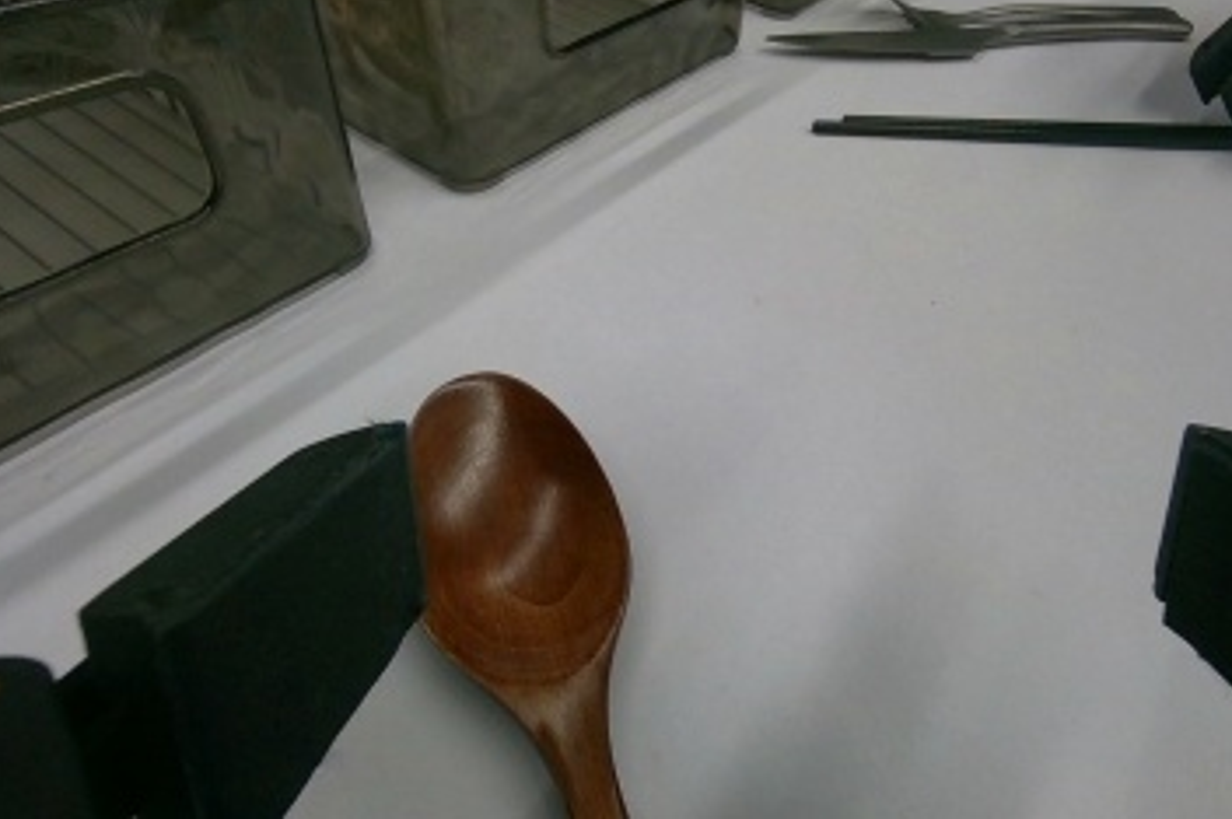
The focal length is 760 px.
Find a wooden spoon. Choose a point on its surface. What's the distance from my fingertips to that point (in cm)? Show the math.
Where the fingertips would meet: pixel (786, 449), depth: about 11.4 cm
Wooden spoon: pixel (523, 558), depth: about 14.7 cm
Ahead = object depth - fingertip depth = 14.7 - 11.4 = 3.3 cm
Right of the fingertips: about -4.8 cm
Down from the fingertips: about 2.3 cm
Straight-line distance = sqrt(ahead^2 + right^2 + down^2) = sqrt(3.3^2 + (-4.8)^2 + 2.3^2) = 6.3 cm
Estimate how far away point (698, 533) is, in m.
0.165
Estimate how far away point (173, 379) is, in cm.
17.3
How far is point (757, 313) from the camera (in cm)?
21.2
